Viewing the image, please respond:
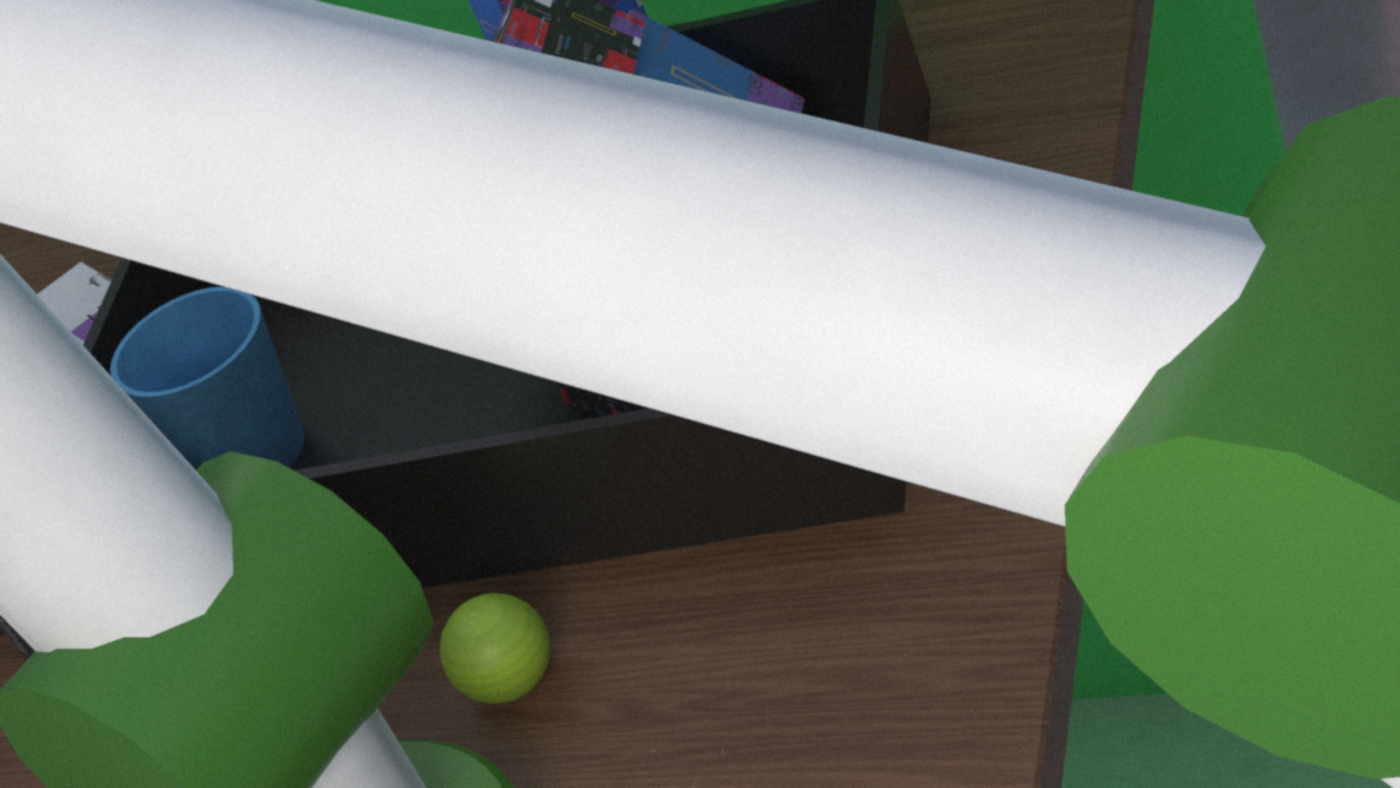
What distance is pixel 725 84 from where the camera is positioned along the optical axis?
1191 millimetres

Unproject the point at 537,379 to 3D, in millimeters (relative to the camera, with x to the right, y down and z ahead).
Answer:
(-78, -7, 1192)

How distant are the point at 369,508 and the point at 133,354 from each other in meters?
0.19

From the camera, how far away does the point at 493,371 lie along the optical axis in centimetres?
120.8

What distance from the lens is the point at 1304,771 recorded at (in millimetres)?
1956

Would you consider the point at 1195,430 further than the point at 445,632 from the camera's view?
No

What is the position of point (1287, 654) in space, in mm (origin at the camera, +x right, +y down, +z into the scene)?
(127, 56, 536)

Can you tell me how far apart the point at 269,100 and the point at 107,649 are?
0.878 ft

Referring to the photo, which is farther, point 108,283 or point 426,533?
point 108,283

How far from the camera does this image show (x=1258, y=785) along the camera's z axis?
77.20 inches

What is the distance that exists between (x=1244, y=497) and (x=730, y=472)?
1.783 ft

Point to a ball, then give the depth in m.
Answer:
(495, 648), 1.008 m

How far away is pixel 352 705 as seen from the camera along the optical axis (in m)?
0.86

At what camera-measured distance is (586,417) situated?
3.799 feet

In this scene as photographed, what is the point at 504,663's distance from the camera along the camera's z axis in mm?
1009

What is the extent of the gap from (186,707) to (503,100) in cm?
29.4

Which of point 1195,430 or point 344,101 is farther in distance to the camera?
point 344,101

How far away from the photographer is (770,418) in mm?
585
